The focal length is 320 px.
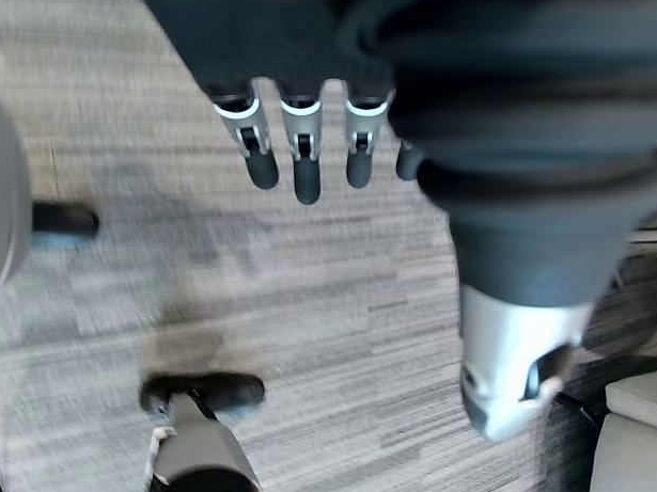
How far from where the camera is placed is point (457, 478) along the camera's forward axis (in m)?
0.732

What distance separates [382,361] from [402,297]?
0.450 feet

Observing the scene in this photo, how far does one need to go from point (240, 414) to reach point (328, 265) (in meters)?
0.297

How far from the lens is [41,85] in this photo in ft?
1.520

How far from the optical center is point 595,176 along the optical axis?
45 millimetres

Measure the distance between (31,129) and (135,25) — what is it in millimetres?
213

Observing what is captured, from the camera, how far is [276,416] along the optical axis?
58.2cm

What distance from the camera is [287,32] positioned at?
0.063m

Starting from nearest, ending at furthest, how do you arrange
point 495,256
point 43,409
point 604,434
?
point 495,256
point 43,409
point 604,434

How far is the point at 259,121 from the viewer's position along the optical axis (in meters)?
0.137

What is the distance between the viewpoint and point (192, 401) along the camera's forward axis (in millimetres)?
465

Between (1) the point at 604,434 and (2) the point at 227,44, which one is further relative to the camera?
(1) the point at 604,434

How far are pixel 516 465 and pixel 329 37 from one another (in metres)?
1.061

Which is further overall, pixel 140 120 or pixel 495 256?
pixel 140 120

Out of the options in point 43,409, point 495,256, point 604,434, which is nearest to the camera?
point 495,256

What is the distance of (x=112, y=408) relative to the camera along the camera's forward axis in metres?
0.496

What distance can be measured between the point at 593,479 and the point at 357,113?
2.854 feet

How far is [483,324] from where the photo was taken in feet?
0.259

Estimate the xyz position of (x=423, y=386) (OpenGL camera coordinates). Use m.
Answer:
(0.208, -0.308, -0.693)

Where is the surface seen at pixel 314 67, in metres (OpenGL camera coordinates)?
(-0.003, 0.038, -0.070)

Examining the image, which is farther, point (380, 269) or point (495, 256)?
point (380, 269)

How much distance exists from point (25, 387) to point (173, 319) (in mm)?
207

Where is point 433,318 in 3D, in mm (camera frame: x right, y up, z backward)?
(231, -159, -698)
